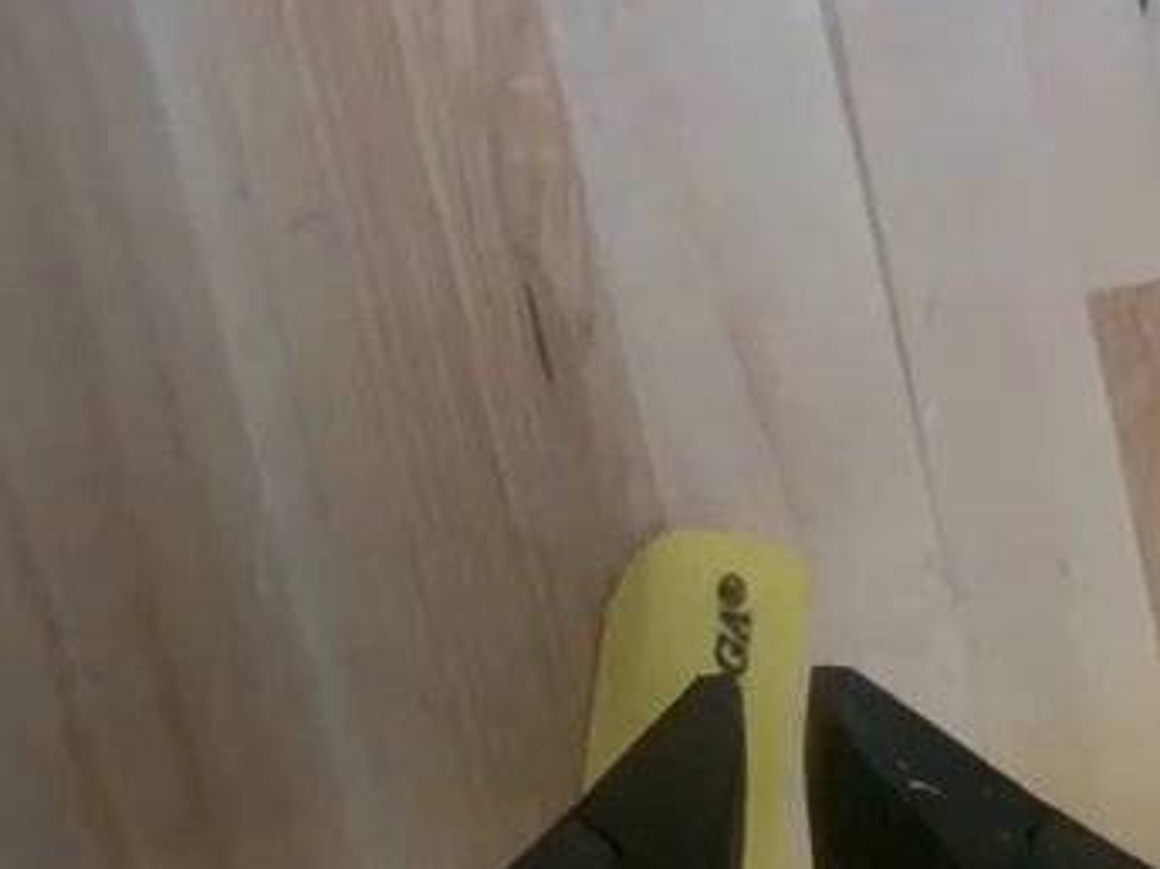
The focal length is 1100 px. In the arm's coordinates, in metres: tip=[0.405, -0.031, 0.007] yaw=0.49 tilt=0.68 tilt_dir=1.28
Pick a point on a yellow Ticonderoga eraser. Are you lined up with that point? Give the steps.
Yellow Ticonderoga eraser: at (711, 613)
Going straight down, the gripper lands at: (677, 709)
Gap right in the image ≈ 0.002 m
Gap up in the image ≈ 0.010 m
Image right, in the arm's axes = (cos(yaw), sin(yaw)) = (cos(0.49), sin(0.49)) = (0.882, 0.471)
Image up, in the arm's axes = (-sin(yaw), cos(yaw)) = (-0.471, 0.882)
Move = gap right × image right + gap up × image up = 0.002 × (0.882, 0.471) + 0.010 × (-0.471, 0.882) = (-0.003, 0.010) m
Target = tip + move = (0.405, -0.031) + (-0.003, 0.010) = (0.402, -0.021) m
Distance to move = √((-0.003)² + 0.010²) = 0.010 m
Lined up (within 0.02 m)? 0.010 < 0.02, so yes
